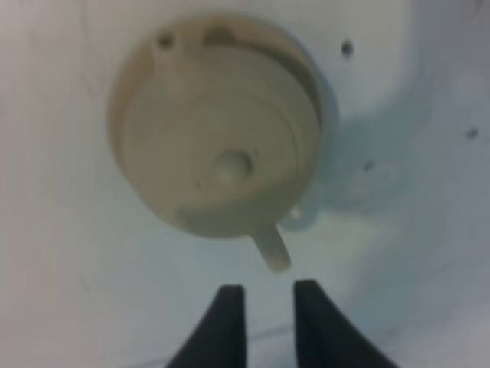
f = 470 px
claw alignment to the teapot seen at <218, 146> - left 0.011 m and up 0.017 m
fingertip plane to the teapot seen at <218, 146> - 0.076 m
